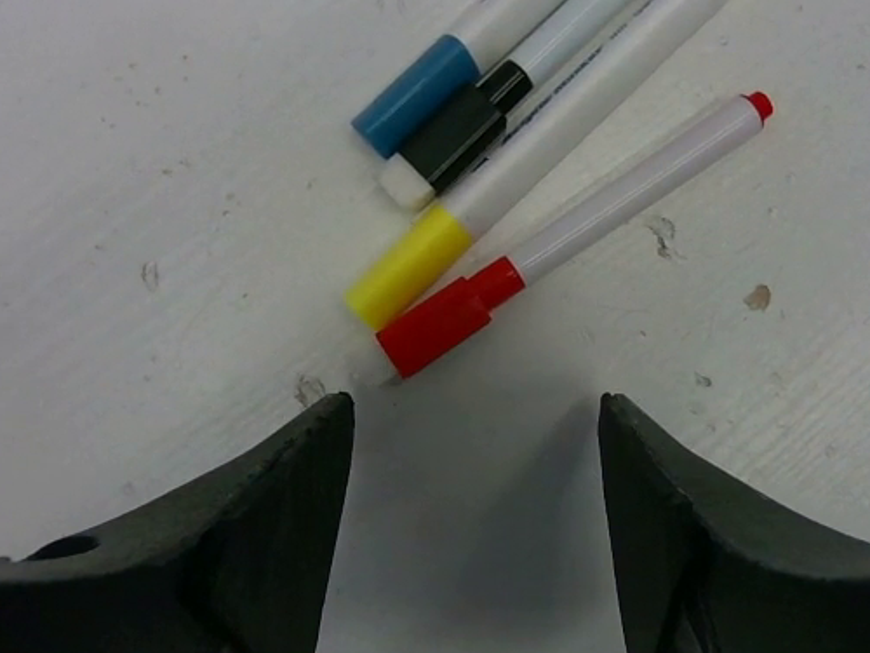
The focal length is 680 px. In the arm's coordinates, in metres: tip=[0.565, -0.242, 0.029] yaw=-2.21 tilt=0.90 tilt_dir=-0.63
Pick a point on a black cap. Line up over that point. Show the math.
Black cap: at (441, 150)
Going straight down, the gripper lands at: (488, 401)
Offset right in the image ≈ -0.010 m
Offset up in the image ≈ 0.056 m
Image right, in the arm's axes = (cos(yaw), sin(yaw)) = (cos(-2.21), sin(-2.21)) = (-0.597, -0.803)
Image up, in the arm's axes = (-sin(yaw), cos(yaw)) = (0.803, -0.597)
Move = offset right * image right + offset up * image up = -0.010 * (-0.597, -0.803) + 0.056 * (0.803, -0.597) = (0.051, -0.025) m
New position = tip + move = (0.565, -0.242) + (0.051, -0.025) = (0.616, -0.267) m
Distance to move = sqrt(0.051^2 + (-0.025)^2) = 0.057 m
Lined up to begin with (within 0.02 m)? 0.057 >= 0.02, so no
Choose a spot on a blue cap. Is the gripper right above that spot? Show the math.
Blue cap: at (446, 67)
Going straight down, the gripper lands at: (488, 401)
Offset right in the image ≈ -0.009 m
Offset up in the image ≈ 0.074 m
Image right, in the arm's axes = (cos(yaw), sin(yaw)) = (cos(-2.21), sin(-2.21)) = (-0.597, -0.803)
Image up, in the arm's axes = (-sin(yaw), cos(yaw)) = (0.803, -0.597)
Move = offset right * image right + offset up * image up = -0.009 * (-0.597, -0.803) + 0.074 * (0.803, -0.597) = (0.065, -0.037) m
New position = tip + move = (0.565, -0.242) + (0.065, -0.037) = (0.630, -0.279) m
Distance to move = sqrt(0.065^2 + (-0.037)^2) = 0.075 m
Lined up (within 0.02 m)? 0.075 >= 0.02, so no
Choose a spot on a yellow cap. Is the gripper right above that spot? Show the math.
Yellow cap: at (437, 241)
Going straight down, the gripper lands at: (488, 401)
Offset right in the image ≈ -0.011 m
Offset up in the image ≈ 0.037 m
Image right, in the arm's axes = (cos(yaw), sin(yaw)) = (cos(-2.21), sin(-2.21)) = (-0.597, -0.803)
Image up, in the arm's axes = (-sin(yaw), cos(yaw)) = (0.803, -0.597)
Move = offset right * image right + offset up * image up = -0.011 * (-0.597, -0.803) + 0.037 * (0.803, -0.597) = (0.036, -0.013) m
New position = tip + move = (0.565, -0.242) + (0.036, -0.013) = (0.601, -0.255) m
Distance to move = sqrt(0.036^2 + (-0.013)^2) = 0.038 m
Lined up (within 0.02 m)? 0.038 >= 0.02, so no
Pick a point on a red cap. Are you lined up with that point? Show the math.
Red cap: at (437, 324)
Going straight down, the gripper lands at: (488, 401)
Offset right in the image ≈ -0.010 m
Offset up in the image ≈ 0.017 m
Image right, in the arm's axes = (cos(yaw), sin(yaw)) = (cos(-2.21), sin(-2.21)) = (-0.597, -0.803)
Image up, in the arm's axes = (-sin(yaw), cos(yaw)) = (0.803, -0.597)
Move = offset right * image right + offset up * image up = -0.010 * (-0.597, -0.803) + 0.017 * (0.803, -0.597) = (0.020, -0.002) m
New position = tip + move = (0.565, -0.242) + (0.020, -0.002) = (0.585, -0.244) m
Distance to move = sqrt(0.020^2 + (-0.002)^2) = 0.02010 m
Lined up (within 0.02 m)? 0.02010 >= 0.02, so no
